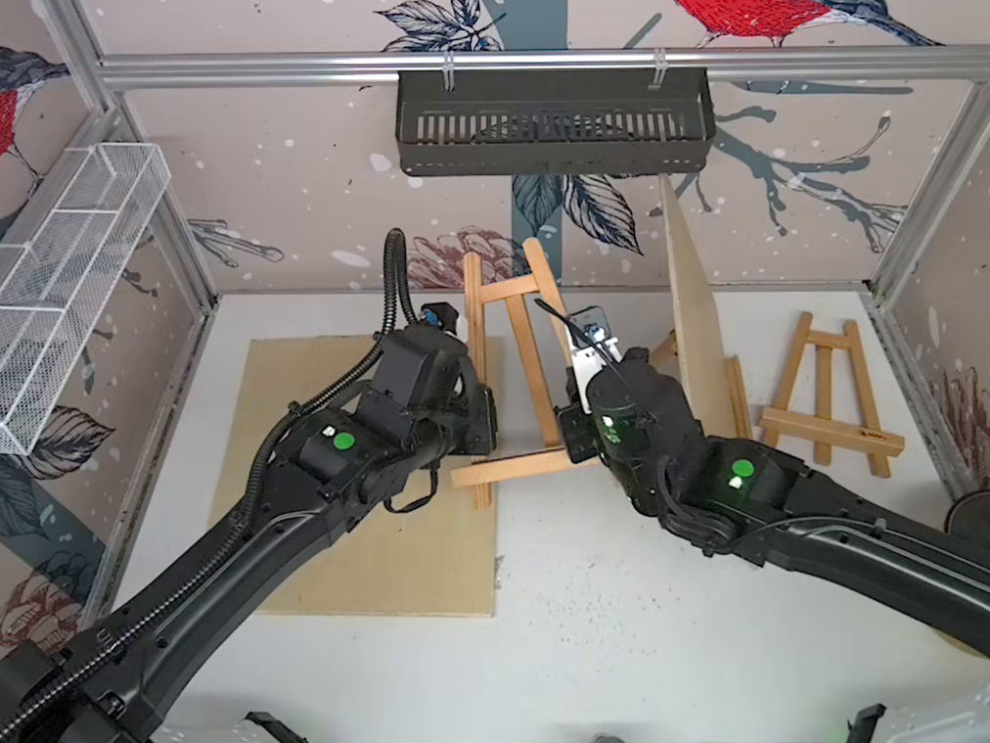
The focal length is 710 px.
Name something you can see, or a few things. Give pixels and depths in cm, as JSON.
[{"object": "black hanging basket", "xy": [461, 122], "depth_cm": 107.8}, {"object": "horizontal aluminium rail", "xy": [659, 70], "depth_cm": 91.6}]
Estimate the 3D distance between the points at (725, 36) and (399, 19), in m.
0.43
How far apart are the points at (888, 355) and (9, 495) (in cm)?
125.3
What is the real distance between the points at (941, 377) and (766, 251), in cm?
33.3
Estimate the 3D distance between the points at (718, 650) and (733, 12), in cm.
80.5
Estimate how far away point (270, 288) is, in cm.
125.6
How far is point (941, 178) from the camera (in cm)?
106.4
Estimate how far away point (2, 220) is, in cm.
80.3
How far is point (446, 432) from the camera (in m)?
0.64
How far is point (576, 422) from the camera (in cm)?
64.7
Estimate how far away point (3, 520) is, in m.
0.80
